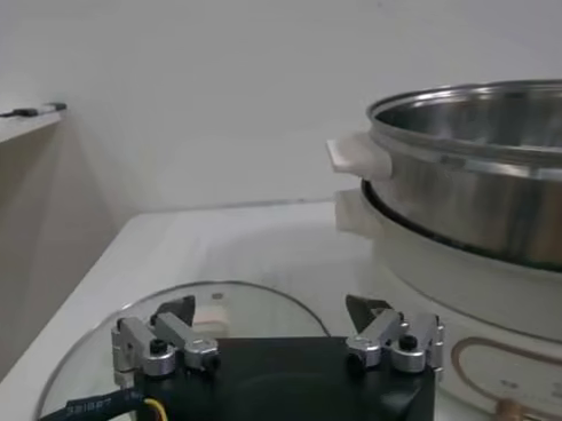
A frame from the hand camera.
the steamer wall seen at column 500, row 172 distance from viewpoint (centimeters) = 23
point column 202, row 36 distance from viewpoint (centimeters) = 60
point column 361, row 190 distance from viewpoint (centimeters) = 36
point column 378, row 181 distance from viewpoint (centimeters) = 31
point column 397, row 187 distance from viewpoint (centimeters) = 29
